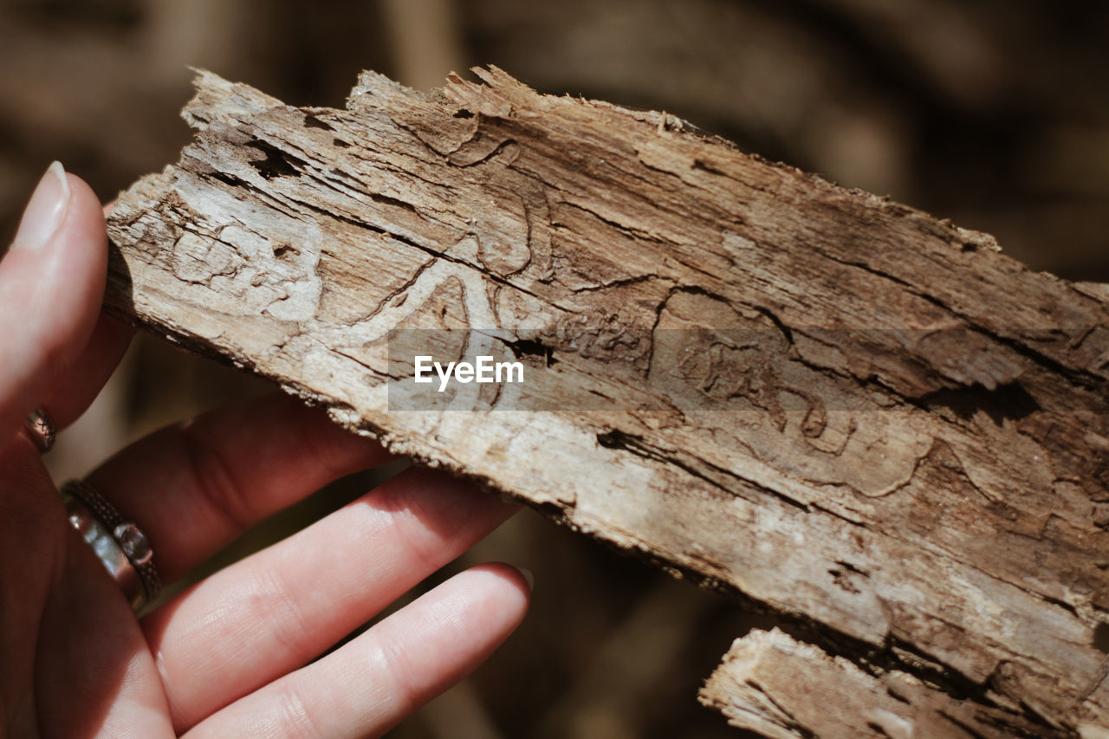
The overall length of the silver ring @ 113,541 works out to 2.0 centimeters.
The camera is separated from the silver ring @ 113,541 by 10.4 centimeters.
